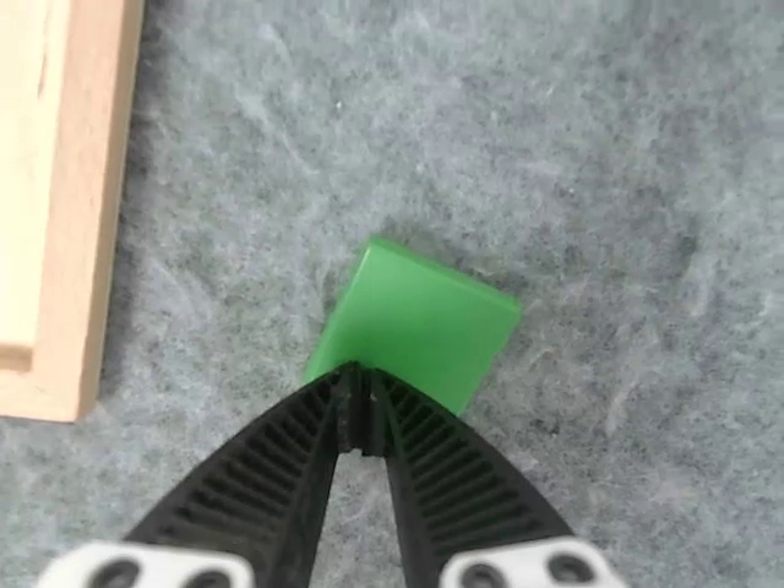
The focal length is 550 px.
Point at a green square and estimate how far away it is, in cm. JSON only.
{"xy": [414, 319], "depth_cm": 11.8}
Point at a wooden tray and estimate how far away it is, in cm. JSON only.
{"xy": [66, 49], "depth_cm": 10.1}
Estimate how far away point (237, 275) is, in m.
0.119
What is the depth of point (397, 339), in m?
0.119
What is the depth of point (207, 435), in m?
0.123
